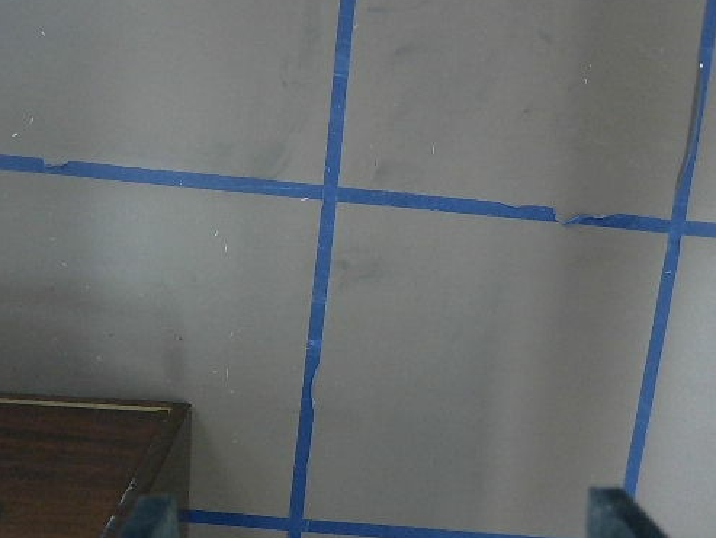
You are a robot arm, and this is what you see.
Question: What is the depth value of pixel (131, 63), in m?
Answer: 0.426

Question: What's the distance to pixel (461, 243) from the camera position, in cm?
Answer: 46.1

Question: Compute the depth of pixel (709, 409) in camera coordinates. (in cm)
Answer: 49.4

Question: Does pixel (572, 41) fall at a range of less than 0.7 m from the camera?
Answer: Yes

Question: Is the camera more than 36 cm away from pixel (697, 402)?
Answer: Yes

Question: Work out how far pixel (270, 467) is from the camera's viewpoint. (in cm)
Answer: 47.8

